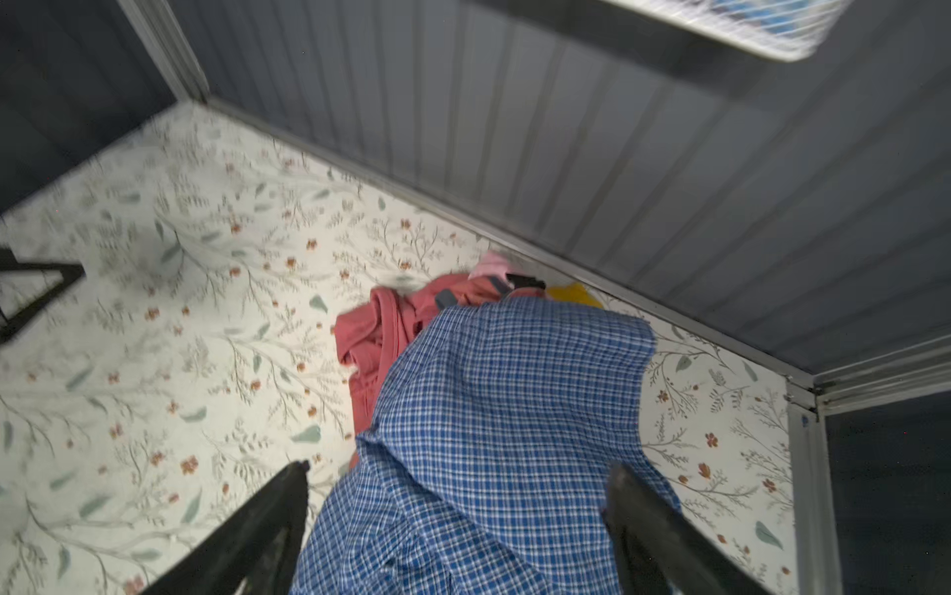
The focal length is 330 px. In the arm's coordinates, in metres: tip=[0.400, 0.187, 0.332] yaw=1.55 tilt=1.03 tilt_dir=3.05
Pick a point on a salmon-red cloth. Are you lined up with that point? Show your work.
Salmon-red cloth: at (374, 331)
Where the gripper would land if it went straight down: (431, 501)
Error right in the image ≈ -0.073 m
Error up in the image ≈ 0.181 m
Image right, in the arm's axes = (cos(yaw), sin(yaw)) = (cos(1.55), sin(1.55)) = (0.021, 1.000)
Image up, in the arm's axes = (-sin(yaw), cos(yaw)) = (-1.000, 0.021)
Move = error right · image right + error up · image up = -0.073 · (0.021, 1.000) + 0.181 · (-1.000, 0.021) = (-0.183, -0.069) m
Goal = tip + move = (0.400, 0.187) + (-0.183, -0.069) = (0.217, 0.118) m
Length of the move = √((-0.183)² + (-0.069)²) = 0.196 m
Lined up (within 0.02 m)? 0.196 ≥ 0.02, so no
